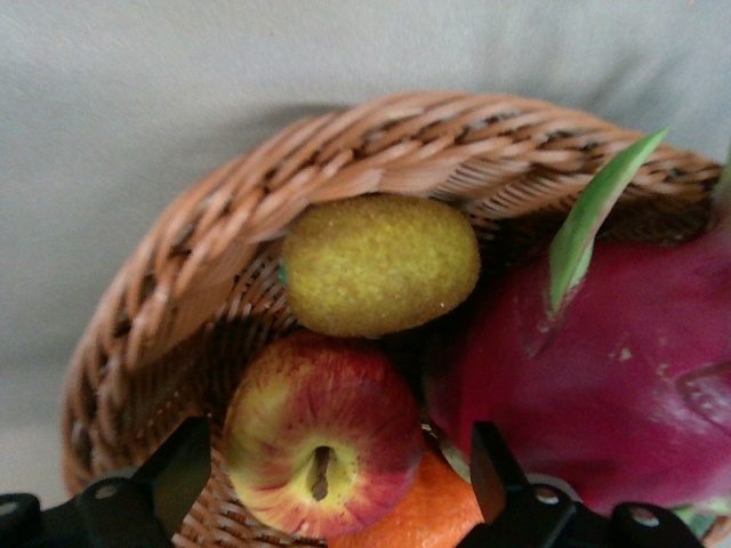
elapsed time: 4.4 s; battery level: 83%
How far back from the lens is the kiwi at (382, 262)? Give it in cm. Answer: Looks like 12.8 cm.
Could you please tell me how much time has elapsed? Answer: 4.4 s
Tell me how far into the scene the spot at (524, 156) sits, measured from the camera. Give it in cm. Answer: Looks like 13.0 cm.
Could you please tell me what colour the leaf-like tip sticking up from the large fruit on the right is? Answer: The leaf-like tip is green.
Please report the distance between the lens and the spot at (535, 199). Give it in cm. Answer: It's roughly 16.2 cm from the lens.
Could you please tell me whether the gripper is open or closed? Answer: It is open.
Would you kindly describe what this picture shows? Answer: A robot gripper is positioned over a woven basket of fruit resting on a pale surface.
